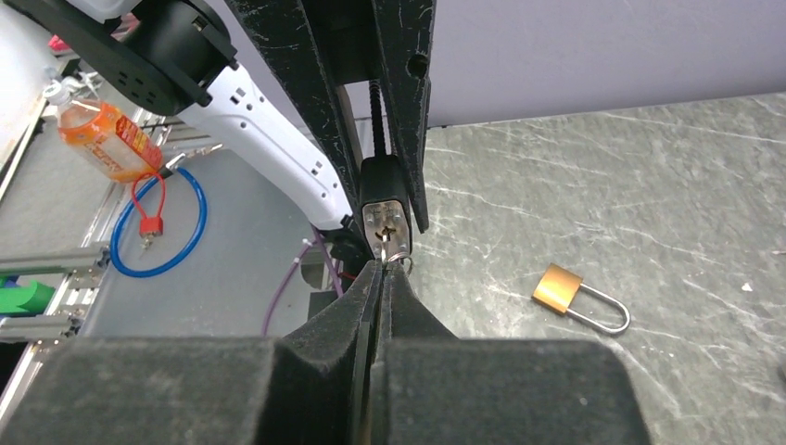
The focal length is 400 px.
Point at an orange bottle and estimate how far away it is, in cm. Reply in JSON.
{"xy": [102, 134], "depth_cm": 66.3}
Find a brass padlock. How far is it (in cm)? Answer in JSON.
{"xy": [561, 285], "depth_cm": 51.7}
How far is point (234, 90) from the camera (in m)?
0.362
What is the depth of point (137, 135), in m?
0.726
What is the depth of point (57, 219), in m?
1.964
